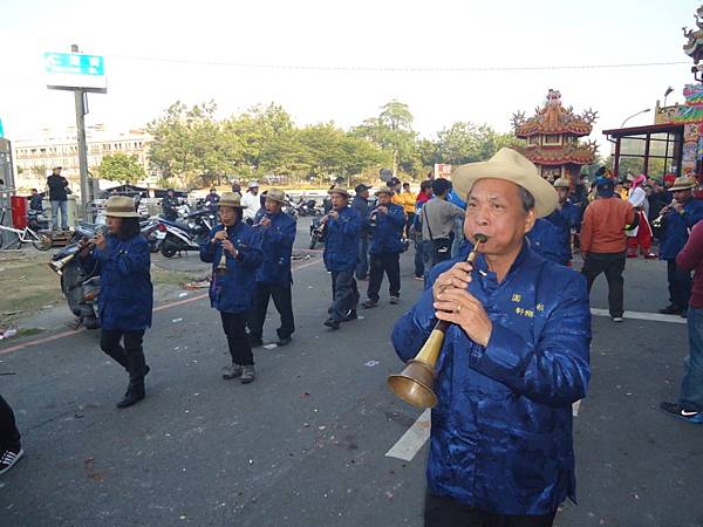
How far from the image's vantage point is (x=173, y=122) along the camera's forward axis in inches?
2493

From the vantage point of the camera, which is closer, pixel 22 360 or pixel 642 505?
pixel 642 505

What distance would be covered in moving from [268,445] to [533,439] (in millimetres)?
2573

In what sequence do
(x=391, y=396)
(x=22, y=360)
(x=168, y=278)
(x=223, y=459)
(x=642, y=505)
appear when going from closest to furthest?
(x=642, y=505) → (x=223, y=459) → (x=391, y=396) → (x=22, y=360) → (x=168, y=278)

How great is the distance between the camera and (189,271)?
11.2 metres

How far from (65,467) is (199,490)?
105 centimetres

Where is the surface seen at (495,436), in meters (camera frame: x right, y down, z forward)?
(0.47, 0.56, 1.68)

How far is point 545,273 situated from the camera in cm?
174

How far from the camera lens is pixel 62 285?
6938 millimetres

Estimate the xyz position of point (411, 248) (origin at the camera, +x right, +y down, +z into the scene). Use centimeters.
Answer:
(170, -41, 1462)

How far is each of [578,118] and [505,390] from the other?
103 feet

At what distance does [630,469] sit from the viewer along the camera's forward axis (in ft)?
11.4

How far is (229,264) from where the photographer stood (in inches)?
195

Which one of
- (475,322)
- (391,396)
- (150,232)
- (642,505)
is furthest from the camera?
(150,232)

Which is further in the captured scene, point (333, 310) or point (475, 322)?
point (333, 310)

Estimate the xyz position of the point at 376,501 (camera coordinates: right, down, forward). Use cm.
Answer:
(15, 143, 311)

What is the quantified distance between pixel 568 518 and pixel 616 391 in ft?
7.16

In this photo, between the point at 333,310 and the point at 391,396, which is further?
the point at 333,310

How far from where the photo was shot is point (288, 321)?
630cm

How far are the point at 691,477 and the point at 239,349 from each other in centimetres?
373

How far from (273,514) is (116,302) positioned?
94.8 inches

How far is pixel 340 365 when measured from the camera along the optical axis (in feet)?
18.0

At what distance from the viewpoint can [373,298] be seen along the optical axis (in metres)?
8.25
